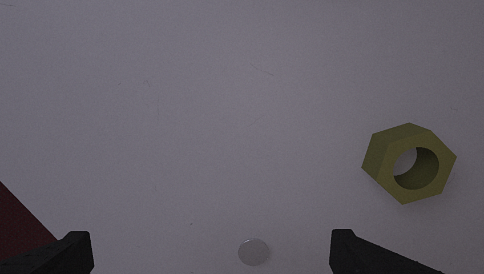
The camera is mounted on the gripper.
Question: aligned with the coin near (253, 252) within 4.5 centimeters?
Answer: No

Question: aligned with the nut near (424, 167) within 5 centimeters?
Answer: No

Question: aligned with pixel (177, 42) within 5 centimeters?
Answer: No

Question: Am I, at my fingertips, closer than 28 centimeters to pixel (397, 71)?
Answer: Yes

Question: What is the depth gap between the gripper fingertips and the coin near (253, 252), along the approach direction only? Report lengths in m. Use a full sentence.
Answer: For the fingertips to be even with the coin near (253, 252), the arm must advance 0.072 meters.

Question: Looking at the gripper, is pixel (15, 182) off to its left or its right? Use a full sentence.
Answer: Pixel (15, 182) is positioned to the gripper's left.

